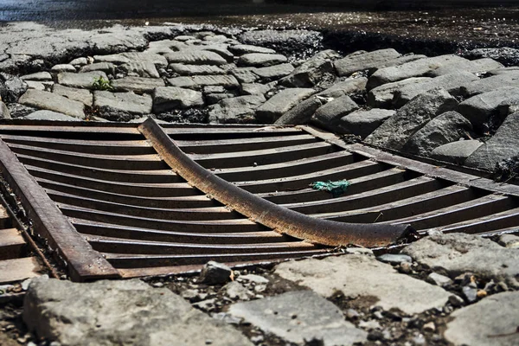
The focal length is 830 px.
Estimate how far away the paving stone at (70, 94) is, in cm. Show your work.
Opposite edges: (53, 84), (92, 99)
True size ~ 35.4 cm
Apparent size = sqrt((92 - 53)**2 + (99 - 84)**2) = 42 px
Distance = focal length * true size / apparent size = 830 * 35.4 / 42 = 699.6 cm
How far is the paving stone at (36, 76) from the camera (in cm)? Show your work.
Opposite edges: (20, 78), (51, 75)
True size ~ 26.8 cm
Apparent size = sqrt((51 - 20)**2 + (78 - 75)**2) = 31 px
Distance = focal length * true size / apparent size = 830 * 26.8 / 31 = 717.5 cm
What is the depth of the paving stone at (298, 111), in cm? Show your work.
Opposite edges: (277, 125), (318, 97)
True size ~ 38.8 cm
Apparent size = sqrt((318 - 277)**2 + (125 - 97)**2) = 50 px
Distance = focal length * true size / apparent size = 830 * 38.8 / 50 = 644.1 cm
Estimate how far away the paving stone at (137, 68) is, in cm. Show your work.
Opposite edges: (120, 66), (157, 70)
True size ~ 34.2 cm
Apparent size = sqrt((157 - 120)**2 + (70 - 66)**2) = 37 px
Distance = focal length * true size / apparent size = 830 * 34.2 / 37 = 767.2 cm
